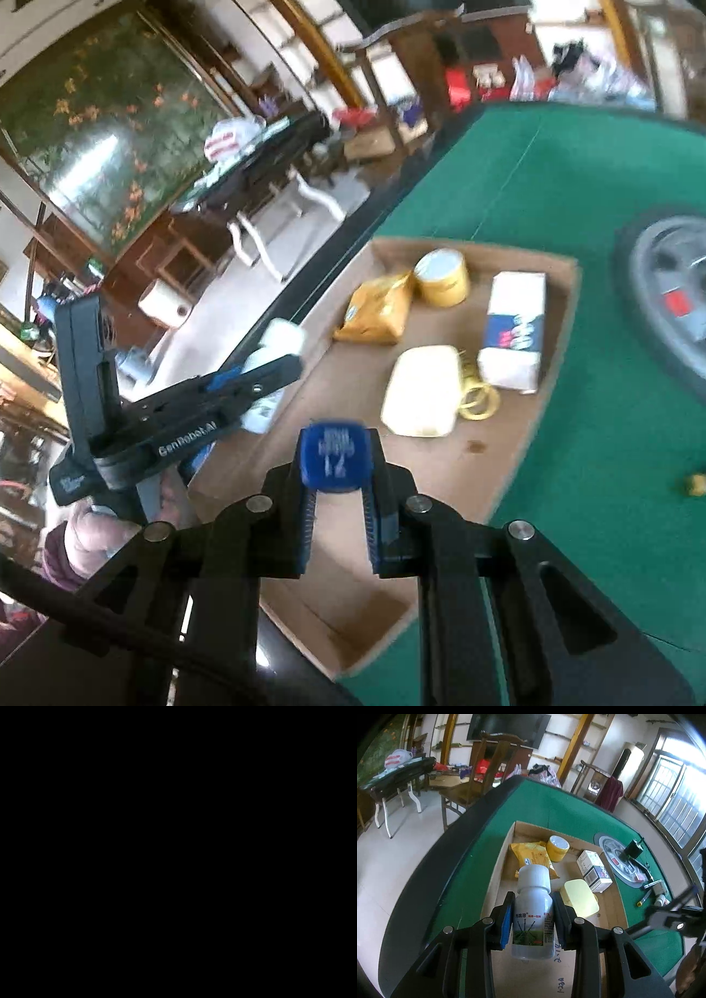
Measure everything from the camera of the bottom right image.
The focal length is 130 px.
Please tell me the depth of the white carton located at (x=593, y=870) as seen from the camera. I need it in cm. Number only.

20.2

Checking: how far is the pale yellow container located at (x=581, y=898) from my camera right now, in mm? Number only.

168

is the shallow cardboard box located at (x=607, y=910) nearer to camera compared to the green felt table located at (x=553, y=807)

yes

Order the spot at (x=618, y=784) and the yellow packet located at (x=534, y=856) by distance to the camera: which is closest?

yellow packet located at (x=534, y=856)

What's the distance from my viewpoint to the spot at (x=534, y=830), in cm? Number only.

23.7

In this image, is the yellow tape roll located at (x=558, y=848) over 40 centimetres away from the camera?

no

